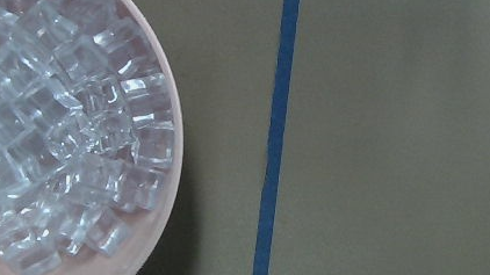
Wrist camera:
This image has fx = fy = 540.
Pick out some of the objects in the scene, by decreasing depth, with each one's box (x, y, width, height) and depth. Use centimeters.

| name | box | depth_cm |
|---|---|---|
| clear plastic cube | [86, 208, 45, 48] | 30.3 |
| clear plastic cube | [115, 162, 49, 48] | 29.9 |
| clear plastic cube | [132, 126, 43, 43] | 29.4 |
| clear plastic cube | [91, 110, 45, 44] | 29.2 |
| clear plastic cube | [46, 113, 56, 49] | 29.1 |
| clear plastic cube | [6, 129, 59, 54] | 29.0 |
| clear plastic cube | [121, 73, 52, 56] | 29.0 |
| clear plastic cube | [94, 19, 65, 60] | 28.7 |
| clear plastic cube | [55, 35, 55, 51] | 28.7 |
| clear plastic cube | [16, 1, 62, 50] | 28.5 |

